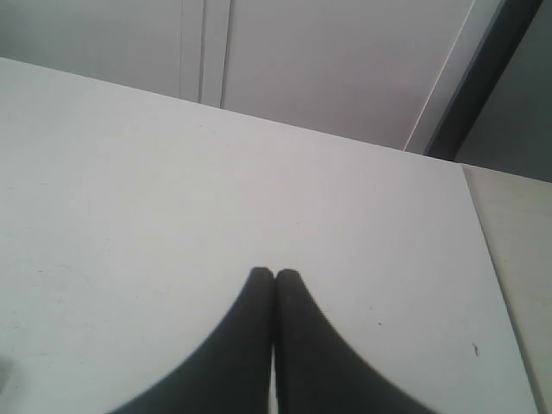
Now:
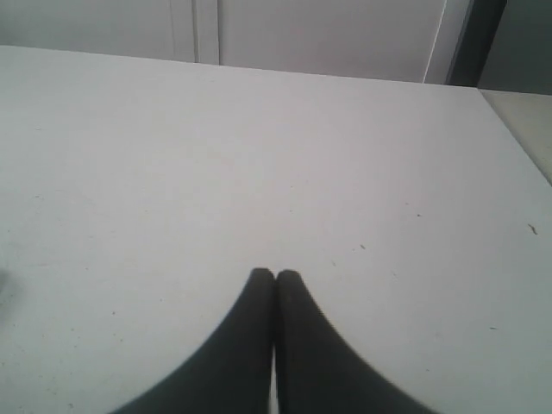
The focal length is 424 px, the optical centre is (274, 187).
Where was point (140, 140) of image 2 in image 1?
[143, 206]
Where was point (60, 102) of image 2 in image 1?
[70, 149]
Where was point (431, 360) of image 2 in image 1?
out of view
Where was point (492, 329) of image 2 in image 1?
out of view
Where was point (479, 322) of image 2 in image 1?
out of view
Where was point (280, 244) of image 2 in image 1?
hidden
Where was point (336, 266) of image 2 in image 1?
hidden
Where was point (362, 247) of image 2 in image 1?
hidden
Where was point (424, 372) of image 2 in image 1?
out of view
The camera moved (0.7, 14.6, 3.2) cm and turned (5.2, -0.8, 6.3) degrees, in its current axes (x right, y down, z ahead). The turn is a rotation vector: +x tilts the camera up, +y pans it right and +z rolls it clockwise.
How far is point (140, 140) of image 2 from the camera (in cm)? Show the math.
Same point in image 1: (143, 206)
Lens distortion: small
Corrected for the turn = (143, 206) rotated by (-5.2, 0.8, -6.3) degrees = (153, 259)
Parallax in y = 259 - 140 = 119 px
Pixels from centre = 259 - 187 = 72 px
Depth = (focal length · move down - pixels from centre · move ahead) / parallax = (424 · 14.6 - 72 · 3.2) / 119 = (6190.4 - 230.4) / 119 = 5960 / 119 = 50.1 cm
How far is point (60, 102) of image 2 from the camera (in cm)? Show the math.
Same point in image 1: (70, 149)
Lens distortion: small
Corrected for the turn = (70, 149) rotated by (-5.2, 0.8, -6.3) degrees = (77, 210)
Parallax in y = 210 - 102 = 108 px
Pixels from centre = 210 - 187 = 23 px
Depth = (focal length · move down - pixels from centre · move ahead) / parallax = (424 · 14.6 - 23 · 3.2) / 108 = (6190.4 - 73.6) / 108 = 6116.8 / 108 = 56.6 cm
